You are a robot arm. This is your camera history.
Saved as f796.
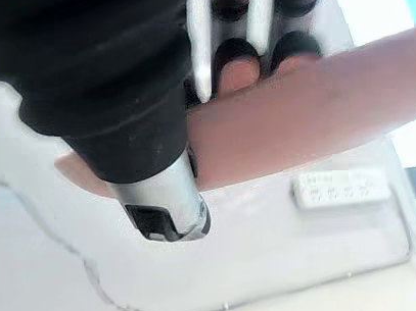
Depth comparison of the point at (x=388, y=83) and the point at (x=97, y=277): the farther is the point at (x=97, y=277).
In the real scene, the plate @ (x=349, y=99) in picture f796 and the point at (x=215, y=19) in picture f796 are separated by 2.8 inches, point to point.
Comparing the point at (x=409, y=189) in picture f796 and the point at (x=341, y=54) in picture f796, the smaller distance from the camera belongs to the point at (x=341, y=54) in picture f796.
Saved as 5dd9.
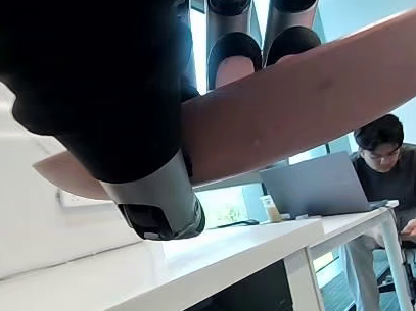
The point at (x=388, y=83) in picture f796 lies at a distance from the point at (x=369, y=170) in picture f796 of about 25.8 inches.
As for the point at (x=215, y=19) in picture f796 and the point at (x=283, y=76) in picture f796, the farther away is the point at (x=215, y=19) in picture f796.
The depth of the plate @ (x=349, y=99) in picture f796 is 3.6 inches.
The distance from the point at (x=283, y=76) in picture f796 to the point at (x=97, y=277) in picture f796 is 15.9 inches.
